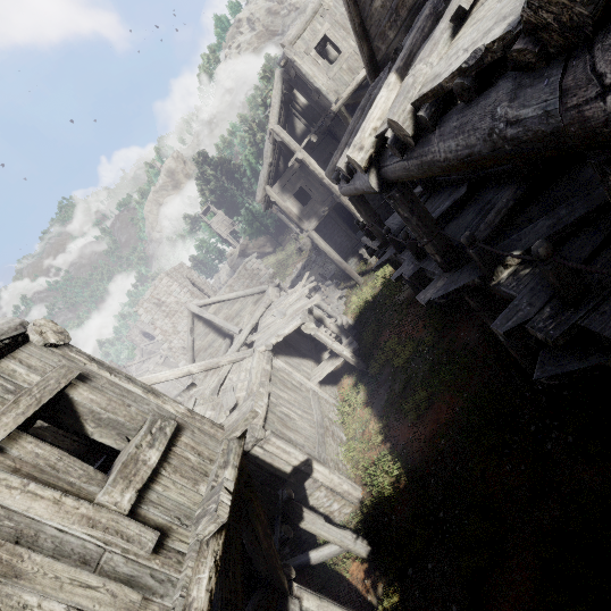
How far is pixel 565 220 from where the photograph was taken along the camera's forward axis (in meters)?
4.49

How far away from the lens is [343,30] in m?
14.8

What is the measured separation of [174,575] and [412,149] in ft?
16.4

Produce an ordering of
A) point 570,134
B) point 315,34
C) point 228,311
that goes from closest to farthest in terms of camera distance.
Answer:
point 570,134 → point 315,34 → point 228,311

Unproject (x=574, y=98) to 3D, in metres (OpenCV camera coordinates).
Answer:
(1.44, -1.11, 1.92)

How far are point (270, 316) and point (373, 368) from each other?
5.84 metres

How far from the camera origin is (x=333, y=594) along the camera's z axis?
33.1 feet

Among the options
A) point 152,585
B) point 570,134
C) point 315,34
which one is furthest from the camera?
point 315,34

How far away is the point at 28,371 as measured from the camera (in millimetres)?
4030

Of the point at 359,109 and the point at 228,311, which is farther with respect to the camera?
the point at 228,311

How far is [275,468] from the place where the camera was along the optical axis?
10918mm

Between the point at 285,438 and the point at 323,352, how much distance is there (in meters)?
8.55

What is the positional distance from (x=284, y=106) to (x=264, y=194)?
17.1ft

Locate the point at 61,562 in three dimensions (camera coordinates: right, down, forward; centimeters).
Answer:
(-181, 193, 273)

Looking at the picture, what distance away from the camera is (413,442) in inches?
392

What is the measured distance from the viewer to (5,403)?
357 cm

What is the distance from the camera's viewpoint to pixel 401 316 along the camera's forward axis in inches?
598

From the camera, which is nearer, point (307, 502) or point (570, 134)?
point (570, 134)

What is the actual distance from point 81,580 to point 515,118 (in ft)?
14.8

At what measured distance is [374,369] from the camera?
1452 centimetres

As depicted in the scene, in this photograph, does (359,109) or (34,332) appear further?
(359,109)

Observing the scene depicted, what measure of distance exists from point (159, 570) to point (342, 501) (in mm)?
9402

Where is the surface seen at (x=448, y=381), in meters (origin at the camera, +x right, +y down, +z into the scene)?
(3.87, 2.05, 9.51)
